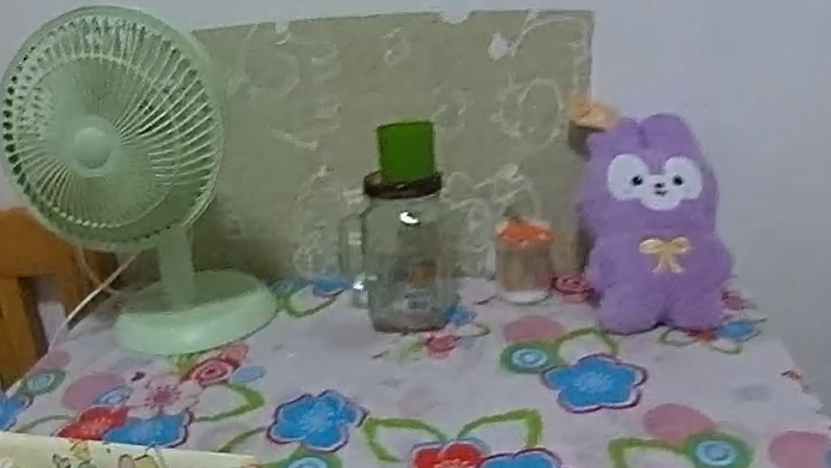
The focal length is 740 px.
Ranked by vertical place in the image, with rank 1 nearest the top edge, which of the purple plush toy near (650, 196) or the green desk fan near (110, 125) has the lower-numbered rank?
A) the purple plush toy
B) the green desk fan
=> B) the green desk fan
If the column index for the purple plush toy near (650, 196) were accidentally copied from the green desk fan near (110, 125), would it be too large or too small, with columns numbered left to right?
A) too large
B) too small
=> B) too small
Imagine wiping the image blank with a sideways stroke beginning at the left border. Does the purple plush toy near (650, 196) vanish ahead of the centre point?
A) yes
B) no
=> B) no
